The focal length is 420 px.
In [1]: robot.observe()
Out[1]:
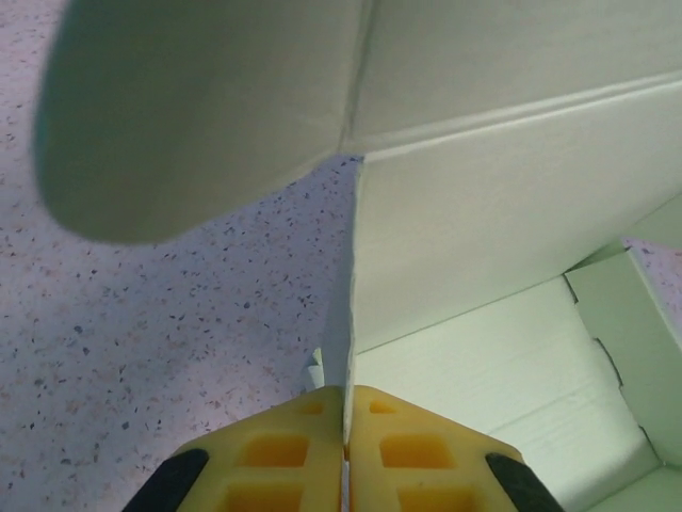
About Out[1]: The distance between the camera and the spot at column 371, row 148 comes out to 2.5in.
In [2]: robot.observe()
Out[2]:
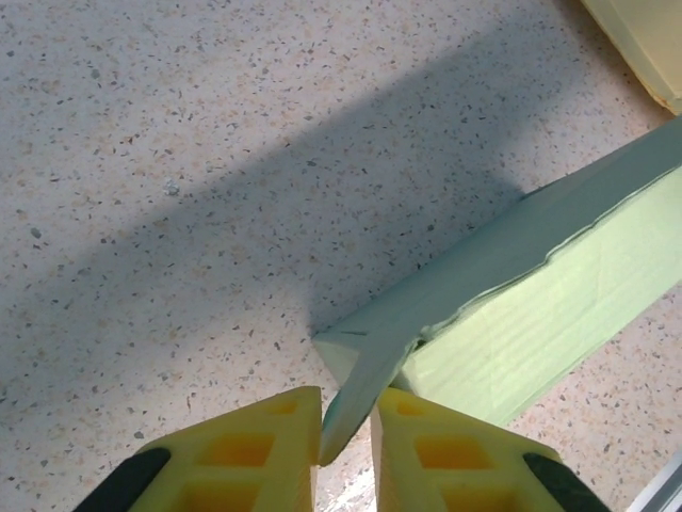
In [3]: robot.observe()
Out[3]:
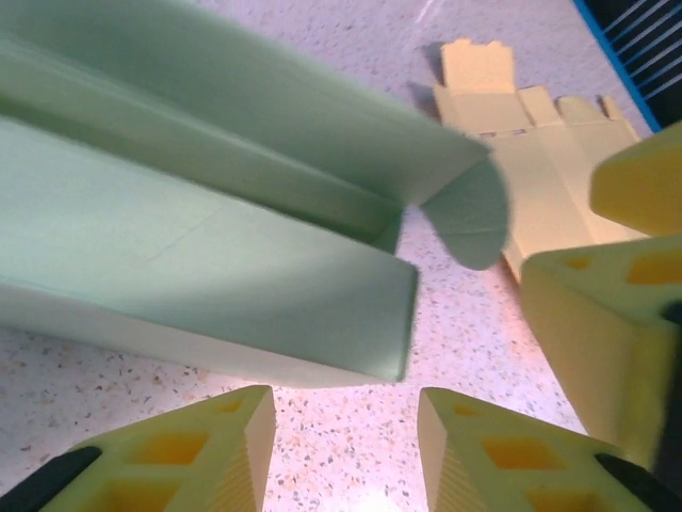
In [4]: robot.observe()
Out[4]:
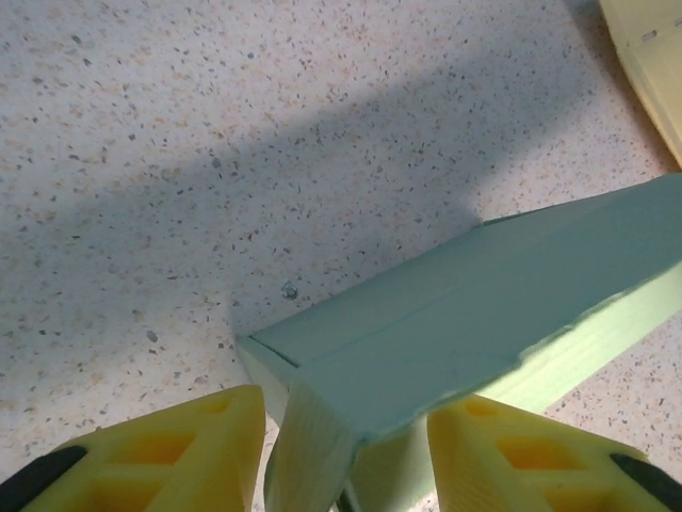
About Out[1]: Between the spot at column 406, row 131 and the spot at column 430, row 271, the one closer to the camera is the spot at column 406, row 131.
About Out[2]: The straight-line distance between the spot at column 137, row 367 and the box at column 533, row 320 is 6.7in.
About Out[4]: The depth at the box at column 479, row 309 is 3.7in.
